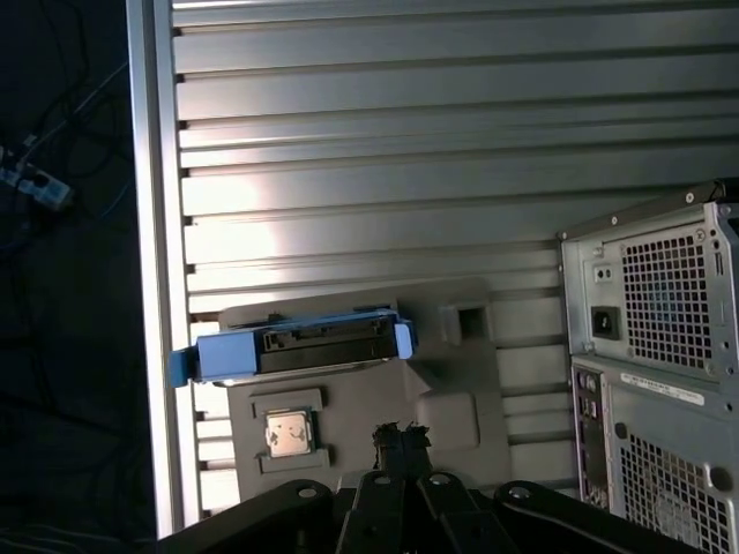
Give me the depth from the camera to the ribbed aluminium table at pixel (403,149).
37.6 centimeters.
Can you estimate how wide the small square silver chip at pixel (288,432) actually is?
3.8 centimeters.
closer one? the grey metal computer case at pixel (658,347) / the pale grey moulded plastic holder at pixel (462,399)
The pale grey moulded plastic holder.
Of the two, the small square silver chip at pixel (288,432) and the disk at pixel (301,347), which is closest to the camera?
The disk.
